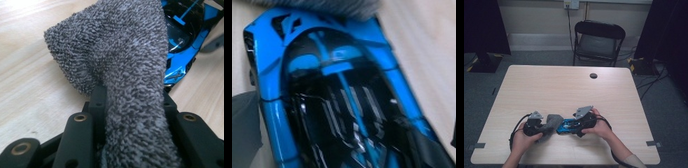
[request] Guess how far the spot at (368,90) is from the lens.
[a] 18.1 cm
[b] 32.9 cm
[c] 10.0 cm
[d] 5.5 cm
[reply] c
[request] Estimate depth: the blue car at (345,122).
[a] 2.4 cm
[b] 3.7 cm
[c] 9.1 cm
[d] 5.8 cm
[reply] c
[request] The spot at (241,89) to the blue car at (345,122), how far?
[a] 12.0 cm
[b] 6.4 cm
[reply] b
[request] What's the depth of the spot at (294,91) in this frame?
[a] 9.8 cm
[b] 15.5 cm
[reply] a
